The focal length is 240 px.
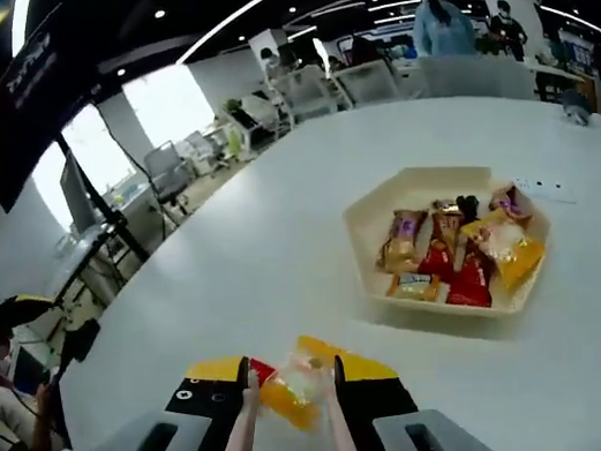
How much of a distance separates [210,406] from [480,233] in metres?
0.220

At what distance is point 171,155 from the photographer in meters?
2.370

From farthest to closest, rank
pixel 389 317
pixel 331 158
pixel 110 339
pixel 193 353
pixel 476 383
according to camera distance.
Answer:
pixel 331 158 → pixel 110 339 → pixel 193 353 → pixel 389 317 → pixel 476 383

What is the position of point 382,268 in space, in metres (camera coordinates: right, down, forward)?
(0.073, 0.037, 0.205)

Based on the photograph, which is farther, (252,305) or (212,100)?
(212,100)

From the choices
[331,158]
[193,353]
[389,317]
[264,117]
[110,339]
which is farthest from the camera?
[264,117]

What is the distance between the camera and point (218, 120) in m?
3.703

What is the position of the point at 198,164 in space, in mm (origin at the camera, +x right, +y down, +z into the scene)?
(-1904, -1184, 4248)

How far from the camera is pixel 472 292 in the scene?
0.144 metres

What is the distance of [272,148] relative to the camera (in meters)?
0.766

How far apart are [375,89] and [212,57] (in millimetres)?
5305

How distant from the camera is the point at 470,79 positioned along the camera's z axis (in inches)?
24.37

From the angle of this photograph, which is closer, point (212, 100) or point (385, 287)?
point (385, 287)

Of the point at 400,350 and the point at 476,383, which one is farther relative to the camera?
the point at 400,350

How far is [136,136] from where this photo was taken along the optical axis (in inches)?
147.23

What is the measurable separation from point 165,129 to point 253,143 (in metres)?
3.295

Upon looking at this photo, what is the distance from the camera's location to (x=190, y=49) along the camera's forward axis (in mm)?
3631

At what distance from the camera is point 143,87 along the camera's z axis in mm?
3666

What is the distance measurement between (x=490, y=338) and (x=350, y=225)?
0.171 metres

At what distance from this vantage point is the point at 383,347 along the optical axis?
158 mm

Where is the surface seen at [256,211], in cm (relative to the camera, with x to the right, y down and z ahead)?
(-7.7, -2.5, 42.4)

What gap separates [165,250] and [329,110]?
71.30 inches

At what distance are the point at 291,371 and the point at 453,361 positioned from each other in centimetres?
11.7
